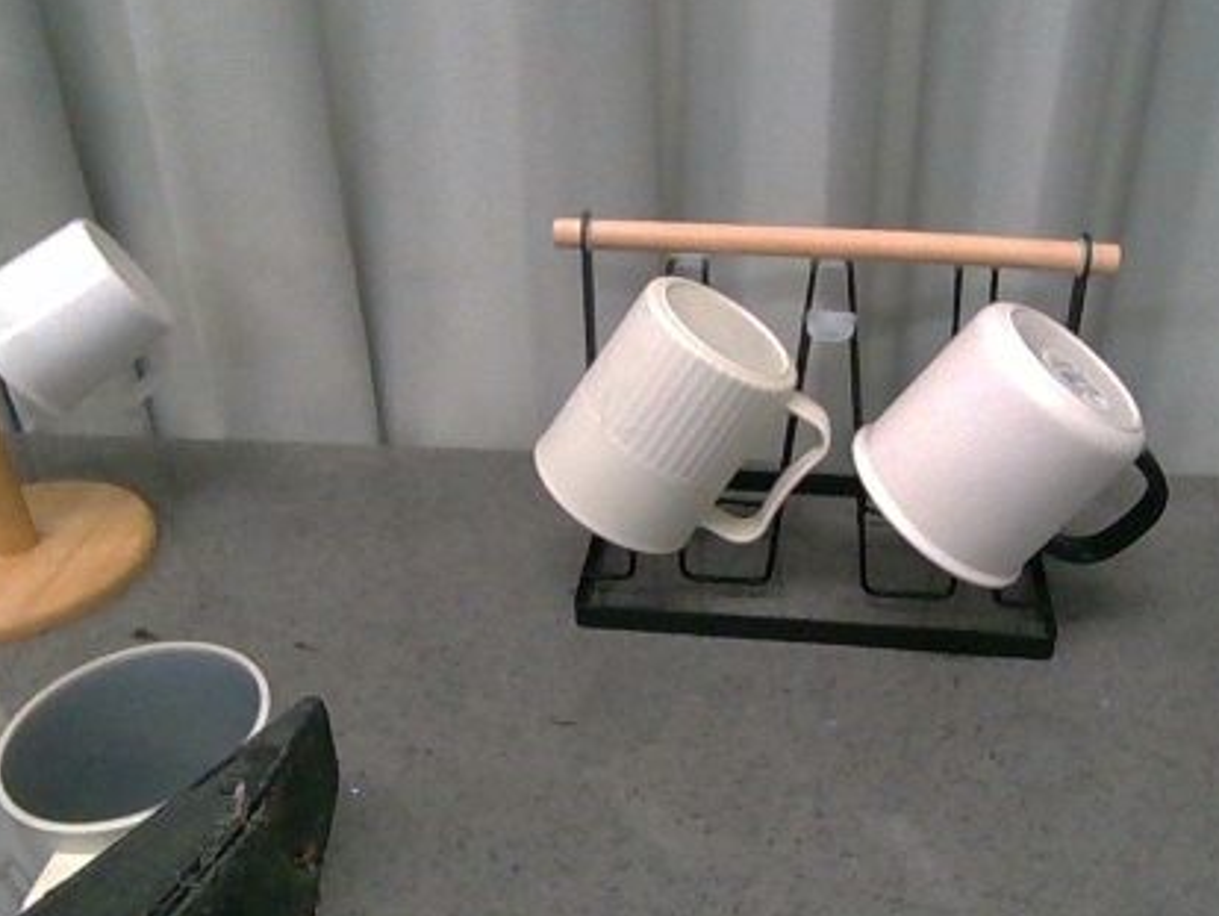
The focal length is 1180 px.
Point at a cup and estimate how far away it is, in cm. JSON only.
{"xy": [684, 393], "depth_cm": 47.1}
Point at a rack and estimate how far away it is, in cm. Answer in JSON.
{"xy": [784, 587], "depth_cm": 57.9}
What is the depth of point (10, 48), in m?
0.589
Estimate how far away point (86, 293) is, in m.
0.524
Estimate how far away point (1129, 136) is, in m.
0.628
